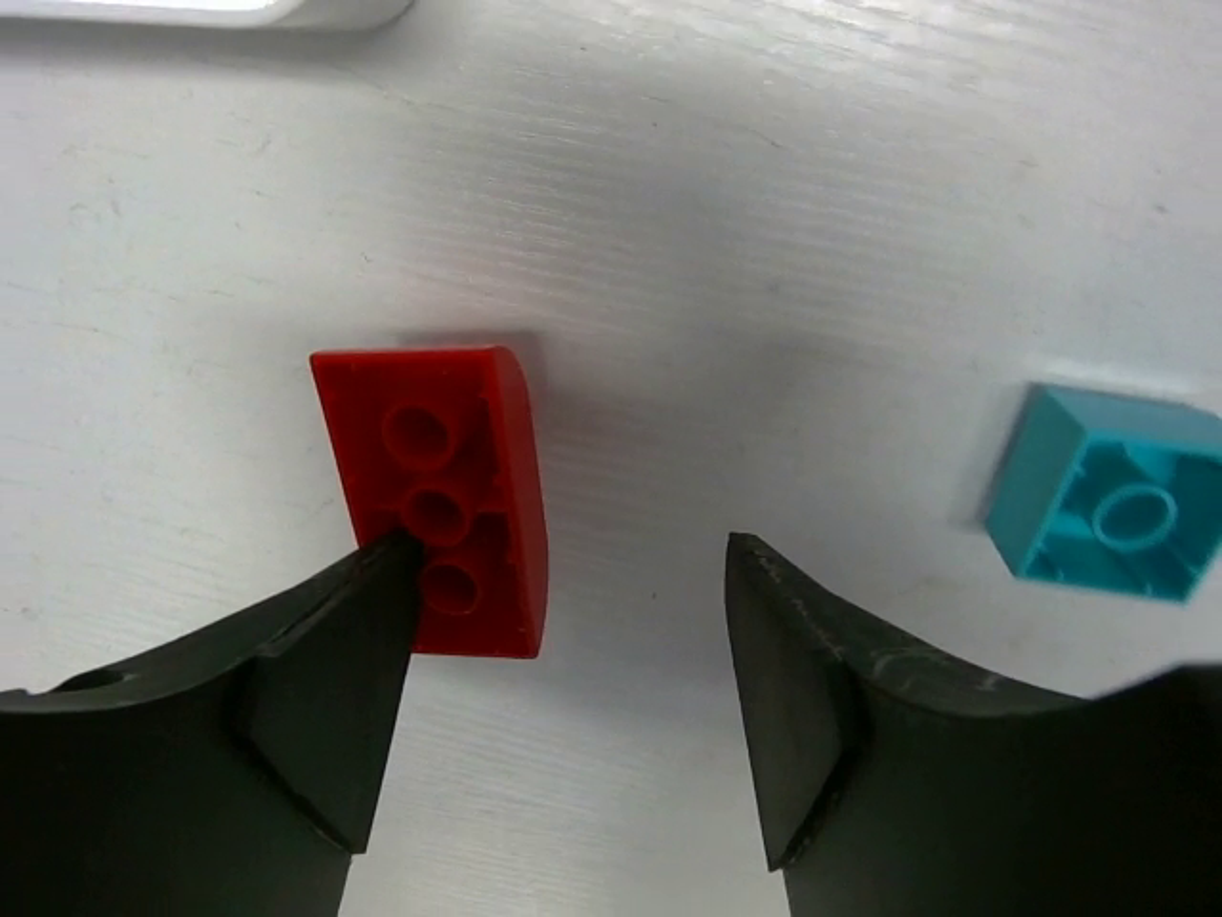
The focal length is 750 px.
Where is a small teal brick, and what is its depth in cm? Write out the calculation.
Position in the image: (1110, 482)
Edges: (1095, 588), (1122, 397)
Apparent size = sqrt((1122 - 1095)^2 + (588 - 397)^2) = 193 px
Physical size: about 3.5 cm
Distance = focal length * physical size / apparent size = 750 * 3.5 / 193 = 13.6 cm
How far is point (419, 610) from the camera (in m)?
0.150
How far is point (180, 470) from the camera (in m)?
0.178
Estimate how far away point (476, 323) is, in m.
0.151
